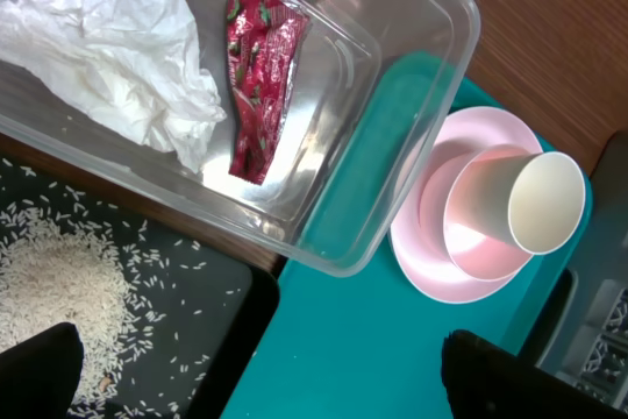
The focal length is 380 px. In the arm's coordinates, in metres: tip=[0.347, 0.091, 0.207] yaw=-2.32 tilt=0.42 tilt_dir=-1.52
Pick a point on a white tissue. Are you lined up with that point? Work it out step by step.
White tissue: at (108, 50)
Where the gripper would land: (184, 213)
Error right in the image ≈ -0.046 m
Error up in the image ≈ 0.109 m
Image right, in the arm's axes = (cos(yaw), sin(yaw)) = (cos(-2.32), sin(-2.32)) = (-0.681, -0.732)
Image up, in the arm's axes = (-sin(yaw), cos(yaw)) = (0.732, -0.681)
Move = error right · image right + error up · image up = -0.046 · (-0.681, -0.732) + 0.109 · (0.732, -0.681) = (0.111, -0.041) m
Goal = tip + move = (0.347, 0.091) + (0.111, -0.041) = (0.458, 0.050) m
Length of the move = √(0.111² + (-0.041)²) = 0.118 m
Lined up (within 0.02 m)? 0.118 ≥ 0.02, so no
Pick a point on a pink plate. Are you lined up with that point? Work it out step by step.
Pink plate: at (480, 127)
Where the gripper would land: (184, 213)
Error right in the image ≈ 0.271 m
Error up in the image ≈ 0.072 m
Image right, in the arm's axes = (cos(yaw), sin(yaw)) = (cos(-2.32), sin(-2.32)) = (-0.681, -0.732)
Image up, in the arm's axes = (-sin(yaw), cos(yaw)) = (0.732, -0.681)
Move = error right · image right + error up · image up = 0.271 · (-0.681, -0.732) + 0.072 · (0.732, -0.681) = (-0.132, -0.247) m
Goal = tip + move = (0.347, 0.091) + (-0.132, -0.247) = (0.215, -0.156) m
Length of the move = √((-0.132)² + (-0.247)²) = 0.280 m
Lined up (within 0.02 m)? 0.280 ≥ 0.02, so no
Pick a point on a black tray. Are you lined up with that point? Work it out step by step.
Black tray: at (220, 333)
Where the gripper would land: (184, 213)
Error right in the image ≈ 0.028 m
Error up in the image ≈ -0.106 m
Image right, in the arm's axes = (cos(yaw), sin(yaw)) = (cos(-2.32), sin(-2.32)) = (-0.681, -0.732)
Image up, in the arm's axes = (-sin(yaw), cos(yaw)) = (0.732, -0.681)
Move = error right · image right + error up · image up = 0.028 · (-0.681, -0.732) + (-0.106) · (0.732, -0.681) = (-0.097, 0.052) m
Goal = tip + move = (0.347, 0.091) + (-0.097, 0.052) = (0.250, 0.143) m
Length of the move = √((-0.097)² + 0.052²) = 0.110 m
Lined up (within 0.02 m)? 0.110 ≥ 0.02, so no
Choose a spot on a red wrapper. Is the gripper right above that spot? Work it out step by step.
Red wrapper: at (266, 27)
Where the gripper would land: (184, 213)
Error right in the image ≈ 0.055 m
Error up in the image ≈ 0.130 m
Image right, in the arm's axes = (cos(yaw), sin(yaw)) = (cos(-2.32), sin(-2.32)) = (-0.681, -0.732)
Image up, in the arm's axes = (-sin(yaw), cos(yaw)) = (0.732, -0.681)
Move = error right · image right + error up · image up = 0.055 · (-0.681, -0.732) + 0.130 · (0.732, -0.681) = (0.058, -0.129) m
Goal = tip + move = (0.347, 0.091) + (0.058, -0.129) = (0.405, -0.038) m
Length of the move = √(0.058² + (-0.129)²) = 0.141 m
Lined up (within 0.02 m)? 0.141 ≥ 0.02, so no
